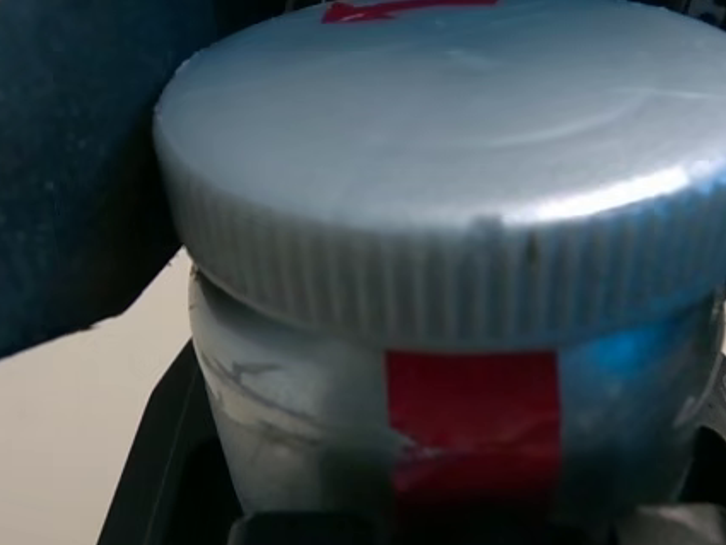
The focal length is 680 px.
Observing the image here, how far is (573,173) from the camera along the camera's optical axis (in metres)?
0.054

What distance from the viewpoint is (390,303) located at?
5.4 centimetres

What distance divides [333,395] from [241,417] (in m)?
0.014

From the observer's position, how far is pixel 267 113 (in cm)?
6.5

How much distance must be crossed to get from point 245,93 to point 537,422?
0.043 meters

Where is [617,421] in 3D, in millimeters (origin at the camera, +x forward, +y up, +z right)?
(63, -14, 24)

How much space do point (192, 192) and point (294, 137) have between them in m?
0.010

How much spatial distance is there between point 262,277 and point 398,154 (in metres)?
0.016

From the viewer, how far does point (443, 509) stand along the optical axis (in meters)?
0.065

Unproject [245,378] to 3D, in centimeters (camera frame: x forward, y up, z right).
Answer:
(6.9, -1.1, -1.2)

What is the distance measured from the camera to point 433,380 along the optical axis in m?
0.060

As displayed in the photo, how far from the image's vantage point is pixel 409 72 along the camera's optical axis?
2.76 inches

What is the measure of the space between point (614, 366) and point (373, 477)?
0.081ft

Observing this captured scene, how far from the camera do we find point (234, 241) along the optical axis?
0.058 m

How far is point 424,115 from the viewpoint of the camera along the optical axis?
0.206 ft

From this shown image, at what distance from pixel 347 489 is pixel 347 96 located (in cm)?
3.9

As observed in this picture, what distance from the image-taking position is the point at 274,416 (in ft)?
0.222

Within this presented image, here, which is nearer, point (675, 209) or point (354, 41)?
point (675, 209)

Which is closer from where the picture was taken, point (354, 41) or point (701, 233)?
point (701, 233)

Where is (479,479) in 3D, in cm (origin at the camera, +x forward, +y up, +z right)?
(6.3, -1.9, 1.1)

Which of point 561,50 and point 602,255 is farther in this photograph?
point 561,50
